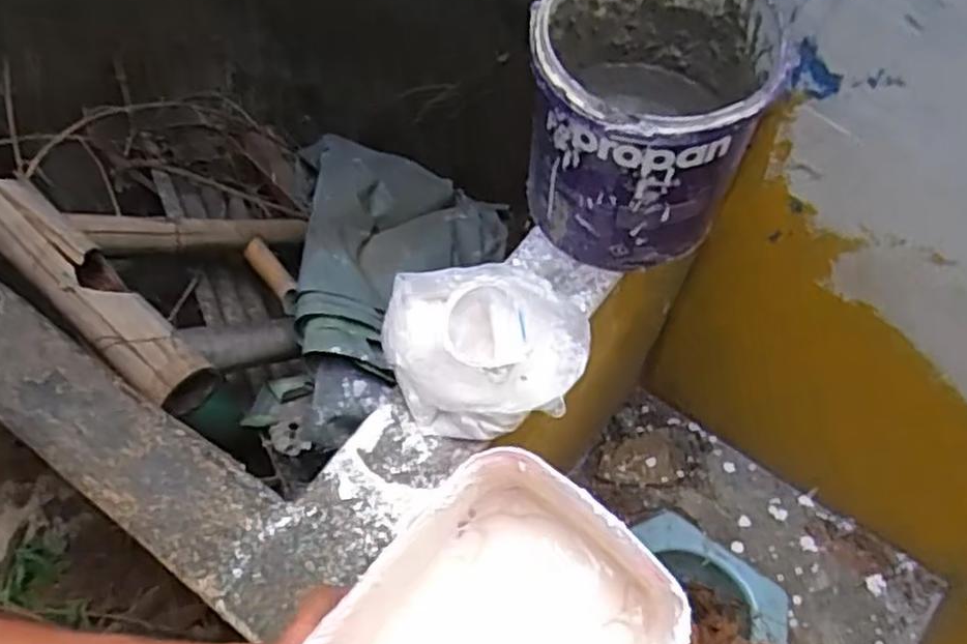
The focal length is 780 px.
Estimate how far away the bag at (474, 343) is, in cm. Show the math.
Edge pixels: (382, 344), (590, 344)
Physical span ≈ 16.7 cm
Apparent span = 590 - 382 = 208 px
Depth = focal length × physical span / apparent span = 780 × 16.7 / 208 = 62.6 cm
